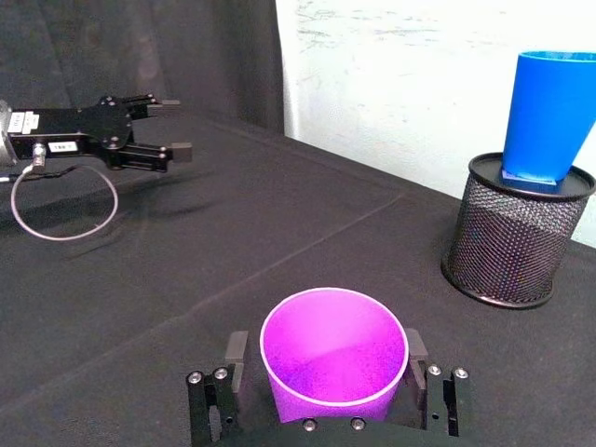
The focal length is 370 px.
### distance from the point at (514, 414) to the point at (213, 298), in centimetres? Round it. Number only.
22

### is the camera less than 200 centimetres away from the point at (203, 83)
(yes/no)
Yes.

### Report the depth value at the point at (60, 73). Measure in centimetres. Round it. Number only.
66

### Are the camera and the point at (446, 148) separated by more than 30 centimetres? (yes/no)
Yes.

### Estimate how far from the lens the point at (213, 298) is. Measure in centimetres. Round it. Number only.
30

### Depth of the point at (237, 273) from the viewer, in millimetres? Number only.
327

